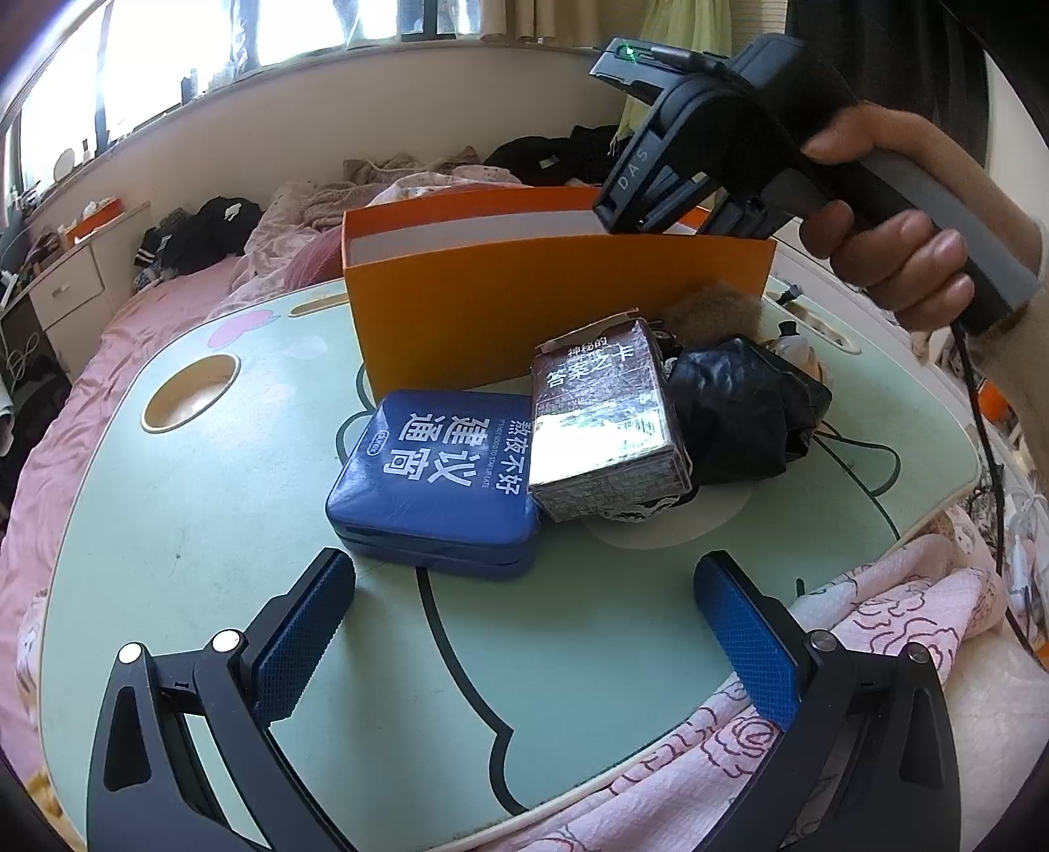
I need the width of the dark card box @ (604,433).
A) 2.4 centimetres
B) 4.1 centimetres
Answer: B)
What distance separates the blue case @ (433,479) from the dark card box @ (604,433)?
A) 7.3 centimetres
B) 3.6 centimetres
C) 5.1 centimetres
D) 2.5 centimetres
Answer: C)
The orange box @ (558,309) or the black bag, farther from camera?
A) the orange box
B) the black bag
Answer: A)
